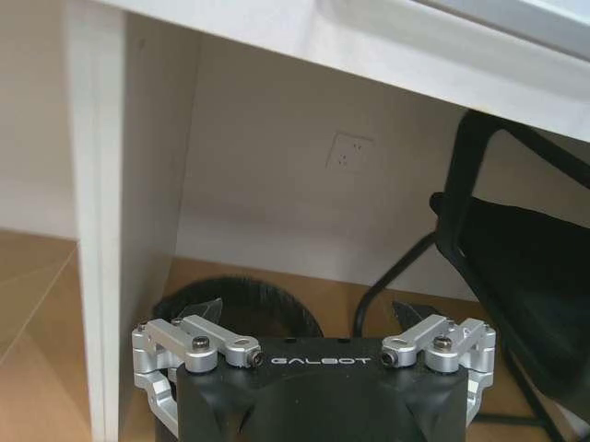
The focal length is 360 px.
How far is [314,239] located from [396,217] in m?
0.210

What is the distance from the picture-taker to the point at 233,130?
0.731 meters

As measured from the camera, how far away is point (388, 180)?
0.829m

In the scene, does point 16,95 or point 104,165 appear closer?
point 104,165

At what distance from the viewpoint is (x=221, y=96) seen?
688 millimetres

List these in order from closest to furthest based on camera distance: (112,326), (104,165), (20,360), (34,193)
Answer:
(104,165)
(112,326)
(20,360)
(34,193)

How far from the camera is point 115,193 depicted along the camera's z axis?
30.7cm

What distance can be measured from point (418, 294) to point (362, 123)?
54.6 cm

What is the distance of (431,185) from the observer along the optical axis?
2.764 feet

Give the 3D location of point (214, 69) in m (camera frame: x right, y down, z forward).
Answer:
(-0.140, -0.284, 0.659)

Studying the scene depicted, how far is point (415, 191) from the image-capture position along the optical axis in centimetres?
85.2

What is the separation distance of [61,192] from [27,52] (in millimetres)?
292

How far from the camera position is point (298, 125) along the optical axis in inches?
28.99

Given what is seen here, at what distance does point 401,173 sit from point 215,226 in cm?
45.2

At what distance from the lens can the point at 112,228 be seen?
0.325 m

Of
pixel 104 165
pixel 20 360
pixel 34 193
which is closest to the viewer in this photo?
pixel 104 165

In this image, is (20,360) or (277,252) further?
(277,252)

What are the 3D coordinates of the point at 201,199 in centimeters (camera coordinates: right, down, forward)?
(-20.3, -5.7, 82.3)

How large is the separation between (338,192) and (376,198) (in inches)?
3.70

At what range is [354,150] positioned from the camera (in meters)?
0.777

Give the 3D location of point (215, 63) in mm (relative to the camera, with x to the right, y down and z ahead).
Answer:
(-137, -293, 653)

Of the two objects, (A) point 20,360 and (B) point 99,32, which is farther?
(A) point 20,360

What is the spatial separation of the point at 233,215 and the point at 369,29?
66.9cm
